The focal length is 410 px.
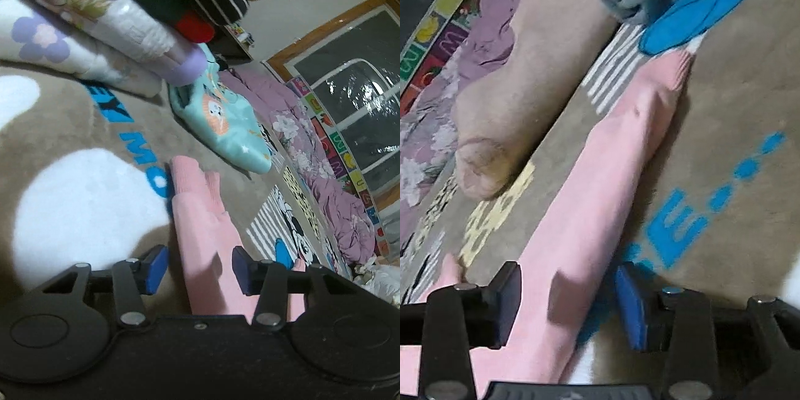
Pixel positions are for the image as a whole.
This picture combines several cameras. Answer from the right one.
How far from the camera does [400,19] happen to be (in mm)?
1529

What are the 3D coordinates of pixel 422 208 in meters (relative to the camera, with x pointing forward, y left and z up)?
(1.194, 0.541, -0.029)

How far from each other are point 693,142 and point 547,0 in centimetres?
32.9

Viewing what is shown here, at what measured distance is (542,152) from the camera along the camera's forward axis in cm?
31.9

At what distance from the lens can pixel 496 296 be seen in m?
0.099

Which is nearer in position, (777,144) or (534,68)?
(777,144)

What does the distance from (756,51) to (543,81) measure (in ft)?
0.785

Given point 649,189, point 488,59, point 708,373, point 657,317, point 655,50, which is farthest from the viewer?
point 488,59

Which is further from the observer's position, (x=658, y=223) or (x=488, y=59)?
(x=488, y=59)

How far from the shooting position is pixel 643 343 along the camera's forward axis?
0.296 feet

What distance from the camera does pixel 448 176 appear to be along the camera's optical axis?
1008mm

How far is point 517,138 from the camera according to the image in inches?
13.96

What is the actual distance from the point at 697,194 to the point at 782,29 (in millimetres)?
75

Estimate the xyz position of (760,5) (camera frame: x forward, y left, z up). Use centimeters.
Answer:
(16.5, -7.5, 8.7)

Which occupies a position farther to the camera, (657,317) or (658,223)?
(658,223)

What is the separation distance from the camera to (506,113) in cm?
35.0

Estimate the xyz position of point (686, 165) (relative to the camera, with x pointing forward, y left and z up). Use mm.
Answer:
(155, -33, 13)

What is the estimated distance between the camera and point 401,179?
1.484 metres

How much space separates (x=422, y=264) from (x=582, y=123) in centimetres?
40.8

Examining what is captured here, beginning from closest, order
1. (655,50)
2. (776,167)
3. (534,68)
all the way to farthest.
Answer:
(776,167)
(655,50)
(534,68)

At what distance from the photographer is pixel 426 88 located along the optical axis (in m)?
1.620

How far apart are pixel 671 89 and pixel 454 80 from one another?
4.682ft

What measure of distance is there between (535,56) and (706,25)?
201 mm
